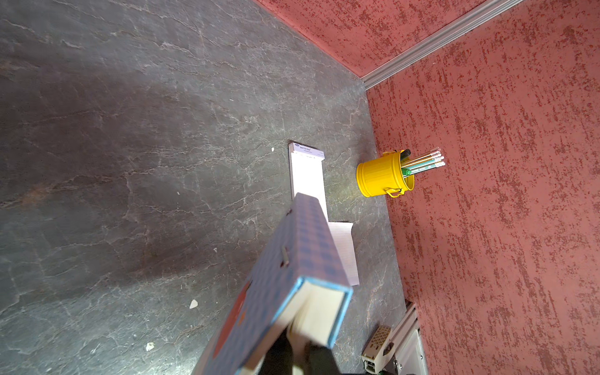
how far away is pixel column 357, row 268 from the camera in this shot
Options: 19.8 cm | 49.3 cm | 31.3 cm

49.3 cm

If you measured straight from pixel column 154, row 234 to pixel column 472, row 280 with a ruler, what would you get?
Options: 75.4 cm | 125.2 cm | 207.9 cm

75.4 cm

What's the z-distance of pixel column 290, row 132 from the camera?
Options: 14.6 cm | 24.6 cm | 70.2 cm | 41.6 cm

41.6 cm

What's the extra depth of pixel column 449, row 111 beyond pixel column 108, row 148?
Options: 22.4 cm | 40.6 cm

40.6 cm

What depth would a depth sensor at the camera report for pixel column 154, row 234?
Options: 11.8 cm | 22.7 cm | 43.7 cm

22.7 cm

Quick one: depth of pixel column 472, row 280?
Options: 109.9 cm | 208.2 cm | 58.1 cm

58.1 cm

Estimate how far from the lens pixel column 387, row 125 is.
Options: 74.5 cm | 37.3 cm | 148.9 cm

74.5 cm

